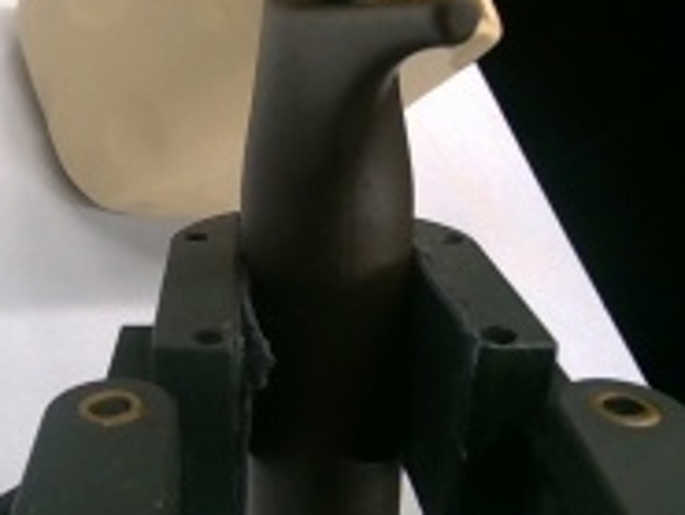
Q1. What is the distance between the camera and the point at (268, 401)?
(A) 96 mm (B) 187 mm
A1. (A)

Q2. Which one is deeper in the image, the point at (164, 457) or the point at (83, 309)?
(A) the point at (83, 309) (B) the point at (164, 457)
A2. (A)

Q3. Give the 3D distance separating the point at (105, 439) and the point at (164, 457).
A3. 6 mm

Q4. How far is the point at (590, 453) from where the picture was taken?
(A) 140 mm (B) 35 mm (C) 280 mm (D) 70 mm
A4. (D)

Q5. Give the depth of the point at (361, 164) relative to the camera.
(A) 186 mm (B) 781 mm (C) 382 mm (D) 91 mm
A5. (D)

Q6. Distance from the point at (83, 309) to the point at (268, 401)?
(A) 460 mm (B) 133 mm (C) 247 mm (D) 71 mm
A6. (B)

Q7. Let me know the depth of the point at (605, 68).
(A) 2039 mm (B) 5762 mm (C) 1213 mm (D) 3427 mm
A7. (C)

